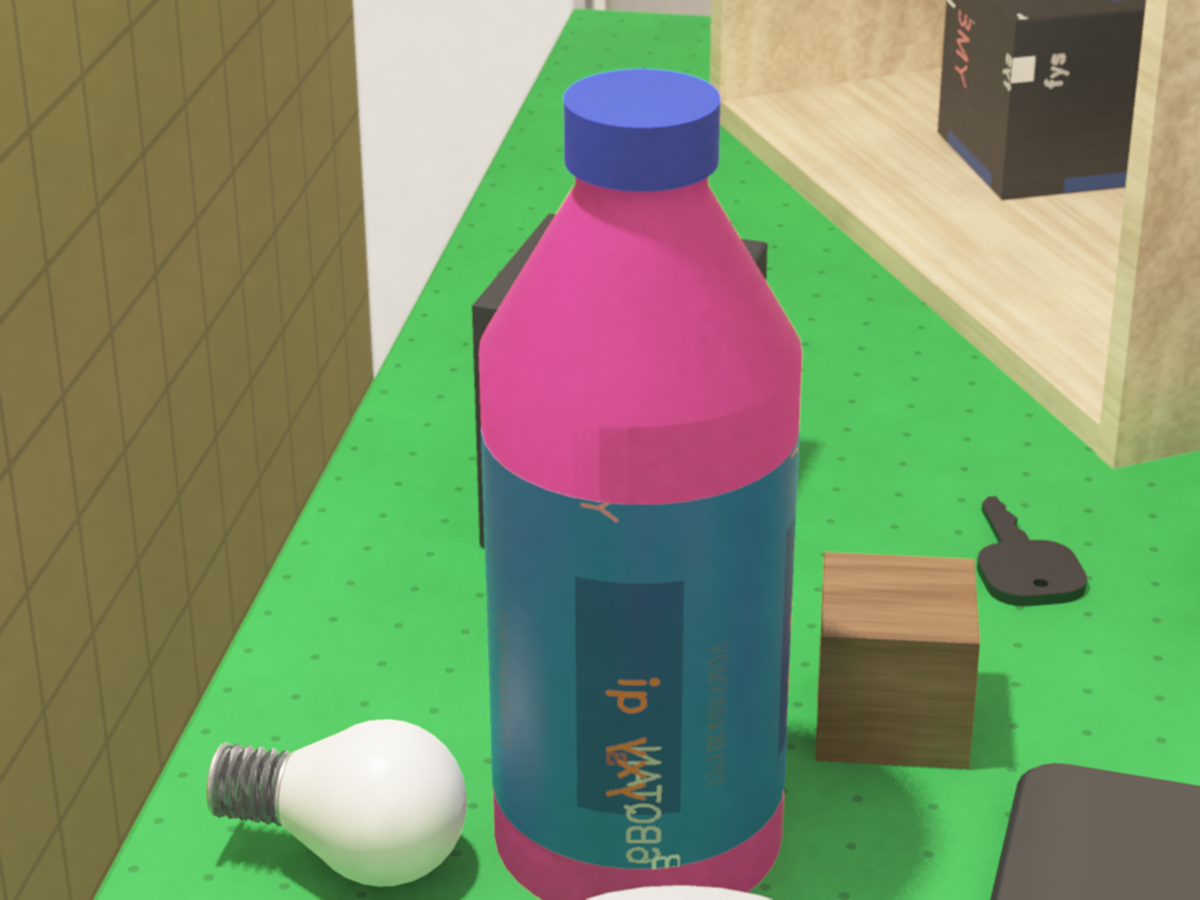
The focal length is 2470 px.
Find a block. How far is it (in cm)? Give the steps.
Position in the image: (897, 660)
Opposite edges: (893, 764), (903, 556)
Size in pixels = sqrt((903 - 893)**2 + (764 - 556)**2) = 208 px
Actual size ~ 4.9 cm
Depth = focal length * actual size / size in pixels = 2470 * 4.9 / 208 = 58.2 cm
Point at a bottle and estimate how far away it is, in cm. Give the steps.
Position in the image: (639, 517)
Opposite edges: (483, 487), (797, 479)
Size in pixels = sqrt((797 - 483)**2 + (487 - 479)**2) = 314 px
Actual size ~ 6.4 cm
Depth = focal length * actual size / size in pixels = 2470 * 6.4 / 314 = 50.3 cm
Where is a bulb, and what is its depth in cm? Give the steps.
Position in the image: (352, 798)
Opposite edges: (255, 822), (465, 790)
Size in pixels = sqrt((465 - 255)**2 + (822 - 790)**2) = 212 px
Actual size ~ 4.8 cm
Depth = focal length * actual size / size in pixels = 2470 * 4.8 / 212 = 55.9 cm
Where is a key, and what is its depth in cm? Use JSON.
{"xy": [1026, 564], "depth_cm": 64.8}
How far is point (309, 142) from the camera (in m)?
1.011
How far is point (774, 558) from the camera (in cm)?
50.2
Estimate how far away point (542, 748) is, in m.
0.516
